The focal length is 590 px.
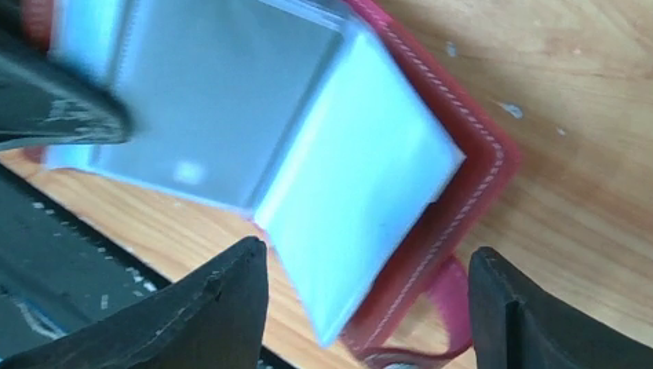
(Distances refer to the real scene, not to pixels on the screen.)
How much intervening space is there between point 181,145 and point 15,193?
165mm

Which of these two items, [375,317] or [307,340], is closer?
[375,317]

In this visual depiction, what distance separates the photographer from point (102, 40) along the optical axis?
175mm

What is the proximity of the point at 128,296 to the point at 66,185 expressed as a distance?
61 millimetres

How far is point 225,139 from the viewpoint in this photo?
199 millimetres

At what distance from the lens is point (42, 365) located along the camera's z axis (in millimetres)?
75

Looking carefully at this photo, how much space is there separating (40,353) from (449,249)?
0.111m

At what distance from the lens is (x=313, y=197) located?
7.58 inches

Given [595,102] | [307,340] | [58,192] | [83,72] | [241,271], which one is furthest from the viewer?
[58,192]

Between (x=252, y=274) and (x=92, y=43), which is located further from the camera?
(x=92, y=43)

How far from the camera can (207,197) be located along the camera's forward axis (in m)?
0.215

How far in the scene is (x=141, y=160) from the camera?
20.4cm

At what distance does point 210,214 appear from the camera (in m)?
0.252

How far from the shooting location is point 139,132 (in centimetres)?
19.7

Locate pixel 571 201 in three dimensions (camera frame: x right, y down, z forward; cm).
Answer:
(7.4, 0.5, 17.1)

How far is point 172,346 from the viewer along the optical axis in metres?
0.089

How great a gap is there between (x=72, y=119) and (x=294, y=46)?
0.239ft

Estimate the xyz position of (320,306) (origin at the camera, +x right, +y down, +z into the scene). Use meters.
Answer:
(-0.001, 0.039, 0.192)

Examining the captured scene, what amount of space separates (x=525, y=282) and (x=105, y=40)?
0.439 ft

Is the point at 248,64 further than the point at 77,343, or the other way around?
the point at 248,64

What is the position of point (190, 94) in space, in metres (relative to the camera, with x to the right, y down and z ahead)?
(-0.041, -0.028, 0.186)

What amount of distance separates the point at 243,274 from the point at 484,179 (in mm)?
67

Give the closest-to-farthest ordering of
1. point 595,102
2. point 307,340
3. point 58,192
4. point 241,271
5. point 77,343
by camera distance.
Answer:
point 77,343
point 241,271
point 595,102
point 307,340
point 58,192
